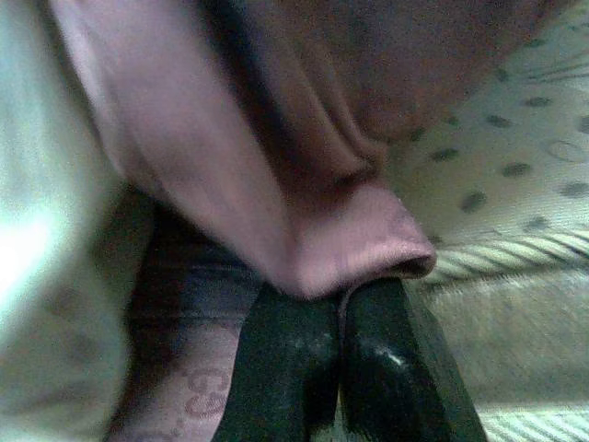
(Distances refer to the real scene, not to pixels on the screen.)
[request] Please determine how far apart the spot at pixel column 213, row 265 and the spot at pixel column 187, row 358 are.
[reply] about 2.2 centimetres
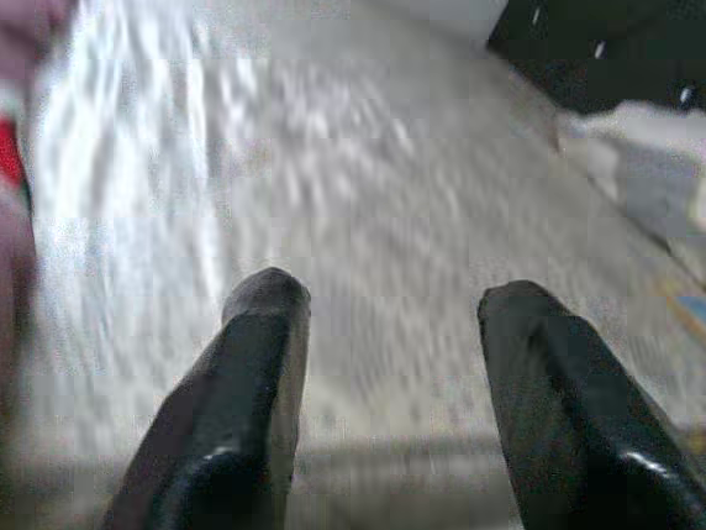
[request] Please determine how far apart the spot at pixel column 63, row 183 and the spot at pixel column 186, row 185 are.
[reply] about 8.2 centimetres
